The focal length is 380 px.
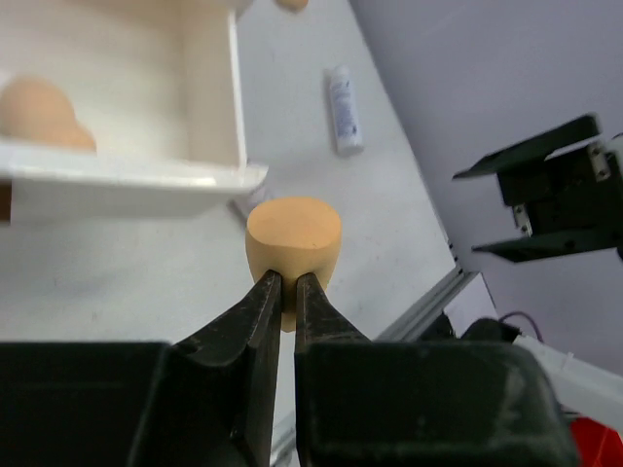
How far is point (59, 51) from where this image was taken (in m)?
0.23

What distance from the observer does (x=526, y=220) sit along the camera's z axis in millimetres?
390

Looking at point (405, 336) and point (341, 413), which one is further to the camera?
point (405, 336)

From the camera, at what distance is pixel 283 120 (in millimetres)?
572

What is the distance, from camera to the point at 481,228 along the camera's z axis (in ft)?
2.65

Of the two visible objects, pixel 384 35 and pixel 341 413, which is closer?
pixel 341 413

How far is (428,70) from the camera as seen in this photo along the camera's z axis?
2.531ft

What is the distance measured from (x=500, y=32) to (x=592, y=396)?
598mm

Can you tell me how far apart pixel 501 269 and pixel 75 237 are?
0.79 metres

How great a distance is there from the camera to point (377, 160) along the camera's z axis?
703 mm

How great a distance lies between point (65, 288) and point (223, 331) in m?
0.32

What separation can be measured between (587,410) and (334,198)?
429 millimetres

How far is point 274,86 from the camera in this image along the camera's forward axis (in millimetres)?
575

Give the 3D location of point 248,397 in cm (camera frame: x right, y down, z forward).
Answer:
(-1.0, 2.8, 6.6)

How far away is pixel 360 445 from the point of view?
0.03m

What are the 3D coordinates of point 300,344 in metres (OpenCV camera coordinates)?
(-0.001, 0.022, 0.079)

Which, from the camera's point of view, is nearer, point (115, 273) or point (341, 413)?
point (341, 413)
